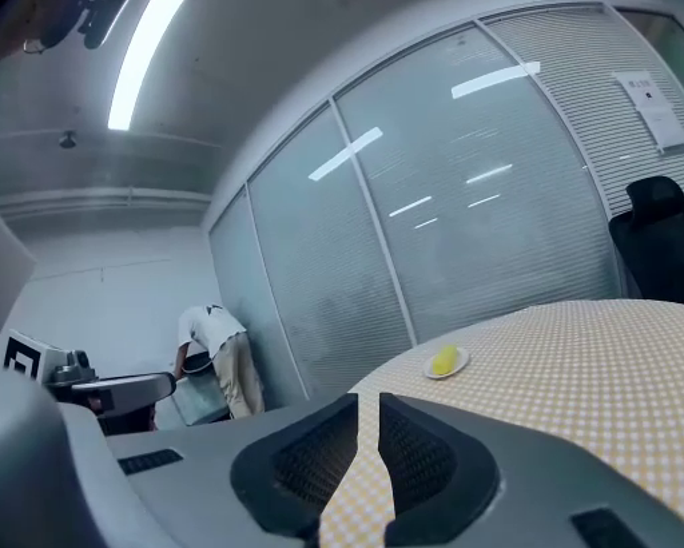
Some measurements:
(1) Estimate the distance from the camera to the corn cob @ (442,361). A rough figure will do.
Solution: The camera is 0.5 m from the corn cob @ (442,361).
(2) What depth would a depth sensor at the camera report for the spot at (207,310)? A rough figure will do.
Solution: Roughly 1.7 m.
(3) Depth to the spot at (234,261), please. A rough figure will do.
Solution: That's 2.0 m.
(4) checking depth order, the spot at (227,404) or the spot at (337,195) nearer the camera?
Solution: It looks like the spot at (337,195) is nearer.
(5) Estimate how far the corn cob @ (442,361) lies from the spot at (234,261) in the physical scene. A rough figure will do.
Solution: Around 2.1 m.
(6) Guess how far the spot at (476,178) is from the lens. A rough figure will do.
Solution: 0.8 m.
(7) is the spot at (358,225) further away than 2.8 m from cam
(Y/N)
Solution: N.
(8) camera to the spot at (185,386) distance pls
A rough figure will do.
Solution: Close to 1.4 m.
